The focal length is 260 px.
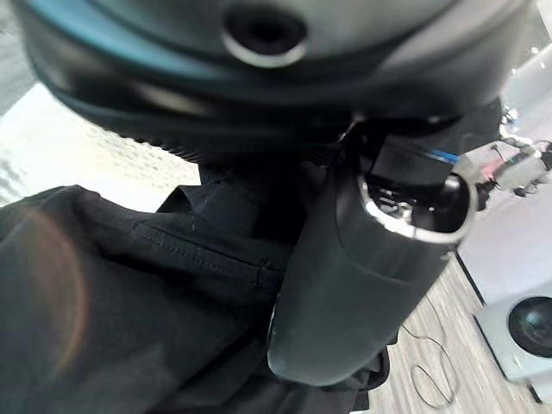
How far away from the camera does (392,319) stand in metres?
0.064

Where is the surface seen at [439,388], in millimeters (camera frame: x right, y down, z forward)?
(609, 694, 1055)

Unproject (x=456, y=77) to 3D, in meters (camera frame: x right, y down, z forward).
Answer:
(0.032, -0.026, 0.049)

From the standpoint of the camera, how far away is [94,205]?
11.6 centimetres

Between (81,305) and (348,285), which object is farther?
(81,305)

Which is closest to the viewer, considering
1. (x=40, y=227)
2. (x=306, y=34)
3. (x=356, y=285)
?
(x=306, y=34)

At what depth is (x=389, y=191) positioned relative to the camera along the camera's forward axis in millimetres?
59

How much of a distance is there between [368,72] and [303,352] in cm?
7.4

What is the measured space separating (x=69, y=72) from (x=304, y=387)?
125mm

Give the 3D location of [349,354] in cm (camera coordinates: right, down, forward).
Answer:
(1.7, 3.9, 7.5)

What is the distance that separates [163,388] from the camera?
0.089 meters

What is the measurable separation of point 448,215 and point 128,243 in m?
0.111

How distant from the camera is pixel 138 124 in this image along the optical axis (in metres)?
0.061

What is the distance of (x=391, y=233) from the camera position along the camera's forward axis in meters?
0.051

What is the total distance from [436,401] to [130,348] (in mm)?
1290

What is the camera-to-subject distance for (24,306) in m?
0.097

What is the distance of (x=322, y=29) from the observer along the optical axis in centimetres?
3.9

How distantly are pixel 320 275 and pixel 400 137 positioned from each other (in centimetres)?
3.5

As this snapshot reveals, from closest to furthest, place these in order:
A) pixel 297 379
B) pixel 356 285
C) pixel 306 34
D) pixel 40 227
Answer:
pixel 306 34 < pixel 356 285 < pixel 297 379 < pixel 40 227

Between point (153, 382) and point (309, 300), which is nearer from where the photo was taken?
point (309, 300)

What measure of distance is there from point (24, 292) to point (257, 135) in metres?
0.112

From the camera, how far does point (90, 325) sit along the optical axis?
93 millimetres

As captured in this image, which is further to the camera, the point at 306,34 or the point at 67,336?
the point at 67,336
